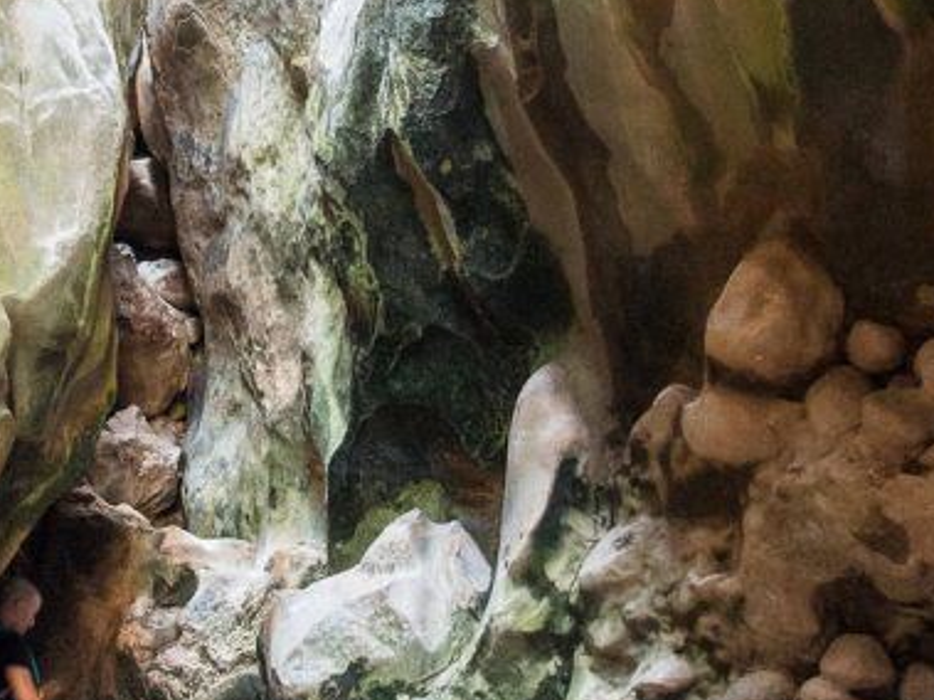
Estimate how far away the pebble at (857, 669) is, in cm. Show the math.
Edges: (817, 667), (895, 667)
Actual size ≈ 19.0 cm
Apparent size = 895 - 817 = 78 px
Focal length ≈ 1750 px
Distance = focal length · actual size / apparent size = 1750 · 19.0 / 78 = 426.3 cm
